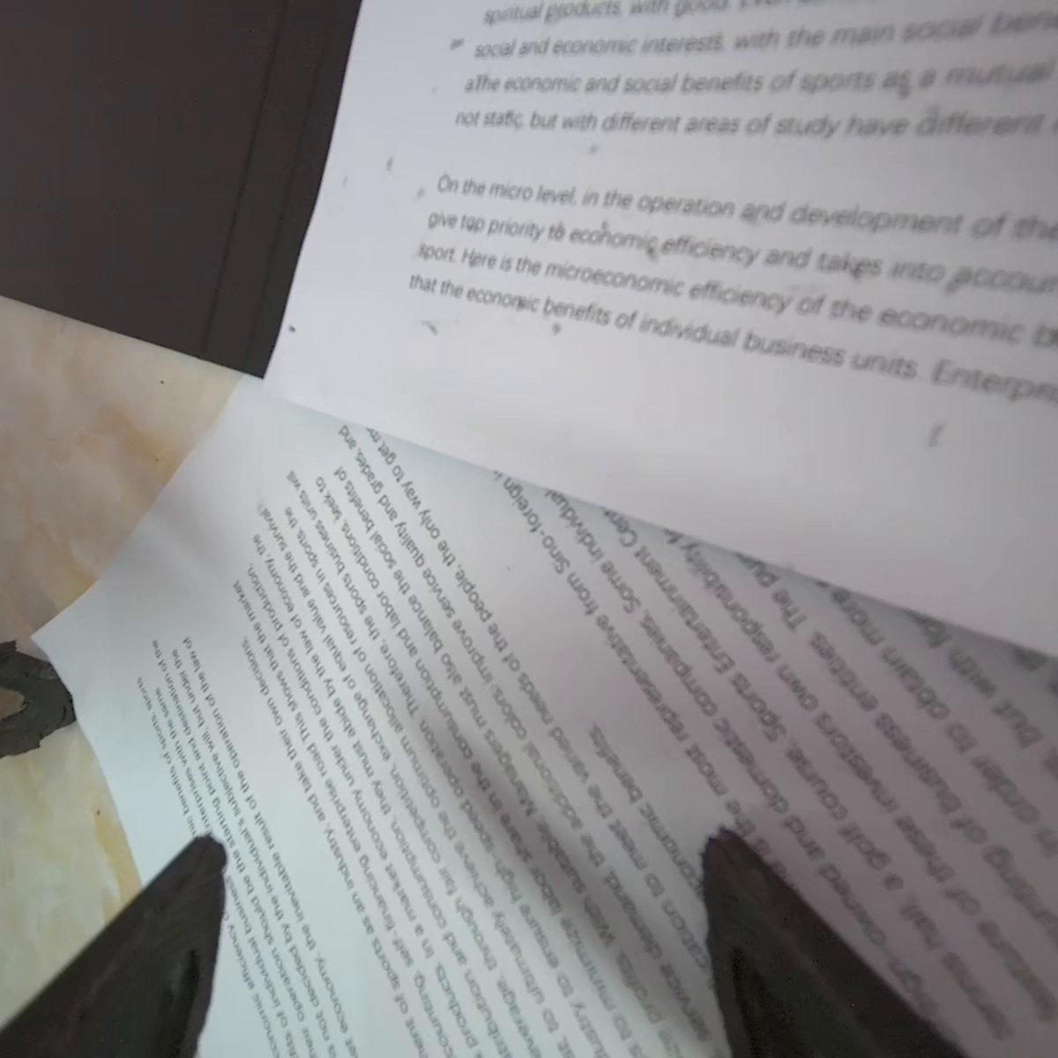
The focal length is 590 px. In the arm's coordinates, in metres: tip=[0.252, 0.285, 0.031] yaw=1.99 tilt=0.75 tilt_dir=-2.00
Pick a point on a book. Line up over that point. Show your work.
Book: pixel (756, 479)
Going straight down, the gripper lands at: (517, 817)
Gap right in the picture ≈ 0.044 m
Gap up in the picture ≈ 0.058 m
Picture right, in the arm's axes = (cos(yaw), sin(yaw)) = (cos(1.99), sin(1.99)) = (-0.407, 0.913)
Picture up, in the arm's axes = (-sin(yaw), cos(yaw)) = (-0.913, -0.407)
Move = gap right · picture right + gap up · picture up = 0.044 · (-0.407, 0.913) + 0.058 · (-0.913, -0.407) = (-0.071, 0.017) m
Target = tip + move = (0.252, 0.285) + (-0.071, 0.017) = (0.181, 0.302) m
Distance to move = √((-0.071)² + 0.017²) = 0.073 m
Lined up before moving (within 0.02 m)? 0.073 ≥ 0.02, so no
